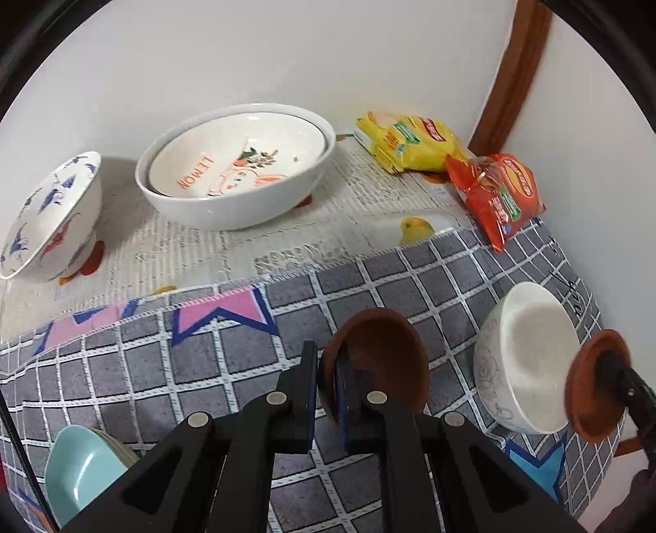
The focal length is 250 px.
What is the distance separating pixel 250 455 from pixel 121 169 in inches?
14.66

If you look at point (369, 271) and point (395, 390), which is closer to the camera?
point (395, 390)

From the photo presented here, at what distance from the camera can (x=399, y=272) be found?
0.21 metres

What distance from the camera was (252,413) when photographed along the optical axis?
6.9 centimetres

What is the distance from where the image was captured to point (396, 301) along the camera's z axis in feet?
0.65

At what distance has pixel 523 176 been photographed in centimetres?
24.8

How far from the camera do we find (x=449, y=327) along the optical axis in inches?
7.56

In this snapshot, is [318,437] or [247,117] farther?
[247,117]

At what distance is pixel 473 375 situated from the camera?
0.17m

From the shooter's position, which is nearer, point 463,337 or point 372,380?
point 372,380

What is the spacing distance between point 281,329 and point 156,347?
97 mm

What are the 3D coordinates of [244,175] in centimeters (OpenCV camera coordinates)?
(-8.5, -11.9, 24.6)

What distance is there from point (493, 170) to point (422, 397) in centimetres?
27.5

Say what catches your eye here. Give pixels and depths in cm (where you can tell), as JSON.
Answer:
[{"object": "teal plate", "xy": [82, 468]}, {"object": "large white bowl", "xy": [238, 164], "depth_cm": 25.8}, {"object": "blue-patterned bowl", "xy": [49, 213]}, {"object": "grey checked cloth", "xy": [205, 369], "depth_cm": 15.6}, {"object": "small dark brown dish", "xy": [386, 361], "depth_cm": 13.5}]

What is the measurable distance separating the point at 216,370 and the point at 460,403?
18.5cm

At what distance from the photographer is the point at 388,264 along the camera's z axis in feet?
0.70

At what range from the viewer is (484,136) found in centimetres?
41.3

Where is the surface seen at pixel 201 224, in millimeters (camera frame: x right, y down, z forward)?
(-98, -49, 181)
